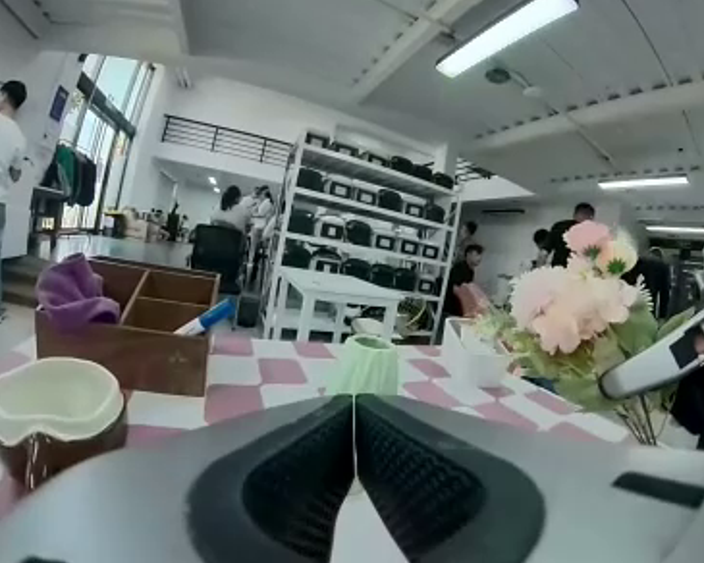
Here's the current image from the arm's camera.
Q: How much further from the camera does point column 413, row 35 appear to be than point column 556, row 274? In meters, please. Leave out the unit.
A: 1.62
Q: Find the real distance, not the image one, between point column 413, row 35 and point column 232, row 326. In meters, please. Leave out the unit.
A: 3.06
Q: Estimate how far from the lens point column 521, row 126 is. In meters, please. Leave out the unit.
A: 3.01
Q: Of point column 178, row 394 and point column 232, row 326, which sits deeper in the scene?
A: point column 232, row 326
